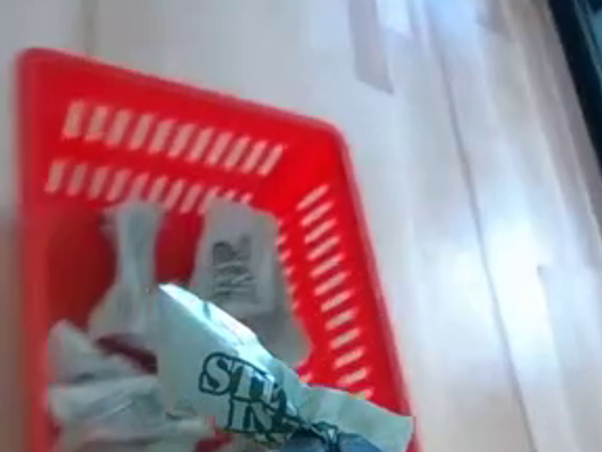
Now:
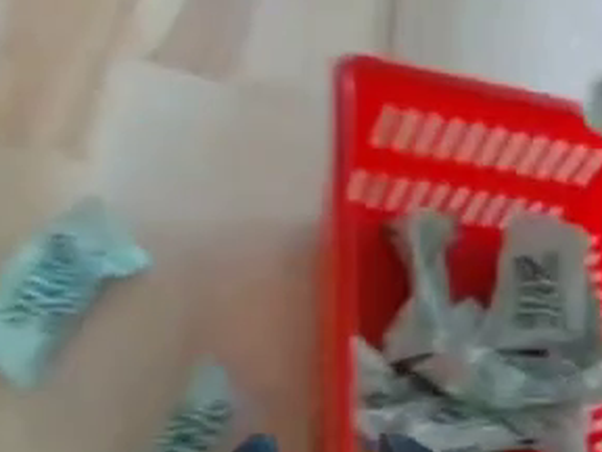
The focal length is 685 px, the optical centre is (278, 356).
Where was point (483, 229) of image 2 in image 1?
[185, 215]
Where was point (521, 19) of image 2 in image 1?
[216, 16]
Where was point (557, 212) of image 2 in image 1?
[247, 199]
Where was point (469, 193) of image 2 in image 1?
[165, 183]
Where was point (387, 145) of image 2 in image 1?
[79, 137]
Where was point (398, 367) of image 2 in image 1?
[105, 348]
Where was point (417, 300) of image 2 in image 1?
[121, 284]
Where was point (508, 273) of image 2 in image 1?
[207, 255]
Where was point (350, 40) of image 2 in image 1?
[46, 25]
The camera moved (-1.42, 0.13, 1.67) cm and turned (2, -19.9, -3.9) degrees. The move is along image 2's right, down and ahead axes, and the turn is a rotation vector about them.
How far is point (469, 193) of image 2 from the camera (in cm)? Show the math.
Same point in image 1: (165, 183)
Lens distortion: small
Without the rotation = (165, 183) rotated by (-2, 19.9, 3.9) degrees = (416, 208)
Shift in x = 416 - 469 = -53 px
Pixels from centre = 416 - 278 = 138 px
Depth = (focal length × move right - pixels from centre × move ahead) / shift = (685 × (-1.42) - 138 × 1.67) / (-53) = (-972.7 - 230.46) / (-53) = -1203.16 / (-53) = 22.7 cm
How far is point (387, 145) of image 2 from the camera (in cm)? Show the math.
Same point in image 1: (79, 137)
Lens distortion: small
Without the rotation = (79, 137) rotated by (-2, 19.9, 3.9) degrees = (337, 166)
Shift in x = 337 - 387 = -50 px
Pixels from centre = 337 - 278 = 59 px
Depth = (focal length × move right - pixels from centre × move ahead) / shift = (685 × (-1.42) - 59 × 1.67) / (-50) = (-972.7 - 98.53) / (-50) = -1071.23 / (-50) = 21.4 cm
